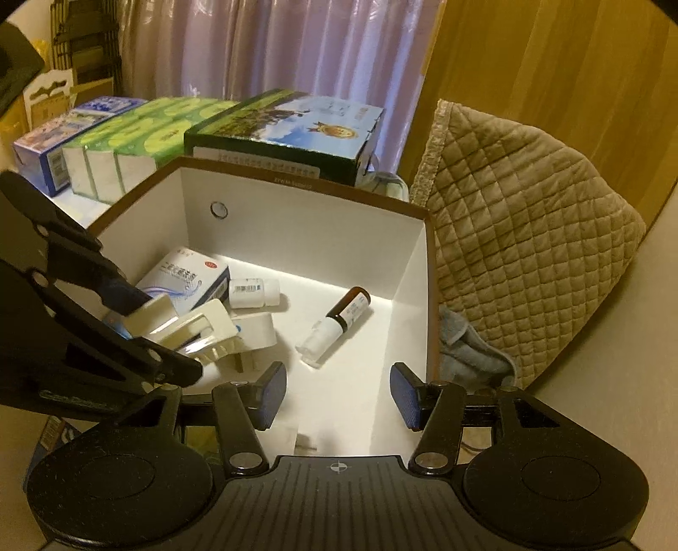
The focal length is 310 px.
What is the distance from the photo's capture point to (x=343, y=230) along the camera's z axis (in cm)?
28.5

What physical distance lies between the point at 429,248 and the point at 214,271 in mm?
184

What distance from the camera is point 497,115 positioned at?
1.239ft

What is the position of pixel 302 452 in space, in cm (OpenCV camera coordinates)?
(-2.7, 11.8, 21.5)

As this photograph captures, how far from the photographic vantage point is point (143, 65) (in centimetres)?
118.9

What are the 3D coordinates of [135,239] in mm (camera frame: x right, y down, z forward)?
(-176, -47, 233)

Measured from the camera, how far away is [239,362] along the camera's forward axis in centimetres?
24.9

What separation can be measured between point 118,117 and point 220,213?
1.222 ft

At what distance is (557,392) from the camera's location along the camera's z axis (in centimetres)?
56.0

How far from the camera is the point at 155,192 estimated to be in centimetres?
24.1

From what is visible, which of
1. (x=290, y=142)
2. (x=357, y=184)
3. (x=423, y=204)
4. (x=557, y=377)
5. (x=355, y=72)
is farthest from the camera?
(x=355, y=72)

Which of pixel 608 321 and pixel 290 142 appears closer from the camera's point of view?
pixel 290 142

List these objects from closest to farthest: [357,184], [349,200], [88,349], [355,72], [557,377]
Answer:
[88,349]
[349,200]
[357,184]
[557,377]
[355,72]

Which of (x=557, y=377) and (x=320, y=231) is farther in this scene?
(x=557, y=377)

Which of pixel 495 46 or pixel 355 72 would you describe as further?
pixel 355 72

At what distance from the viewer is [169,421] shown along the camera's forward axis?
0.07m

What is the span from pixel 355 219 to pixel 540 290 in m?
0.39

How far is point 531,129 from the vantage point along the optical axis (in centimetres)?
34.8

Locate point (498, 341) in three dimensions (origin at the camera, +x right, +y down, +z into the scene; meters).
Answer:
(0.305, 0.091, 0.546)

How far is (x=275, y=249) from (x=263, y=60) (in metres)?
1.28

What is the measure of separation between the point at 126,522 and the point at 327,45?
1.41 meters

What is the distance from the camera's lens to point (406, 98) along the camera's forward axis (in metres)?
1.09

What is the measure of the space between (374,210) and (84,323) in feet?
0.75
